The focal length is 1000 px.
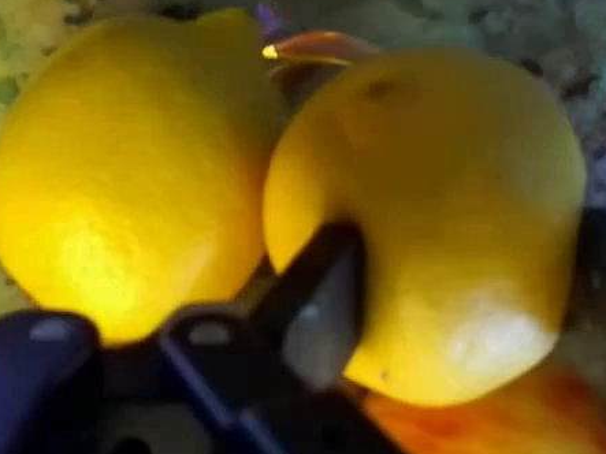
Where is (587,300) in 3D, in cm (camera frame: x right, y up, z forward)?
(4.3, -1.1, 15.5)

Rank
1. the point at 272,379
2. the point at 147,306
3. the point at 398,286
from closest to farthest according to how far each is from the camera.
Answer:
the point at 272,379 → the point at 398,286 → the point at 147,306

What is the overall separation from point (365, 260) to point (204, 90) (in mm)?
44

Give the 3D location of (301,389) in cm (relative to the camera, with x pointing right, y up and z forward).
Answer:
(0.0, -1.7, 10.7)

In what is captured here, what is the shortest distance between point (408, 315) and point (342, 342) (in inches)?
1.17

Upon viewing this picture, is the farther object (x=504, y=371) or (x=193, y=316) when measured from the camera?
(x=504, y=371)

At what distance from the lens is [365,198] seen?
153mm

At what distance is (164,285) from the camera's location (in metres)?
0.17

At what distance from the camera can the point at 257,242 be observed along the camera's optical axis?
0.586 ft

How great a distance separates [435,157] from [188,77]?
0.05 metres

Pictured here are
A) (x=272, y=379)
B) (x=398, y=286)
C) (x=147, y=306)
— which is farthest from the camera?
(x=147, y=306)

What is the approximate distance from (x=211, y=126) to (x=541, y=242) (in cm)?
5.8

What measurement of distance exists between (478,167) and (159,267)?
0.183ft

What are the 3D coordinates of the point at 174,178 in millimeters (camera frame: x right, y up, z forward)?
(-22, 8, 169)

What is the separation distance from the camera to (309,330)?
12.5cm

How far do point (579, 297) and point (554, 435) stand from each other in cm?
2.5

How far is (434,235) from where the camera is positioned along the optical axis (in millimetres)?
149

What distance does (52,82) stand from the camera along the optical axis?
0.17 metres

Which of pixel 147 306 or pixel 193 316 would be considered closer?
pixel 193 316

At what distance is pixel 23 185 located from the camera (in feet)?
0.56

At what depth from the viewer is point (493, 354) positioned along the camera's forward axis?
0.15m

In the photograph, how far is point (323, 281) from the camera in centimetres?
13.9

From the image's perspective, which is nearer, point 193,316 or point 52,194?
point 193,316
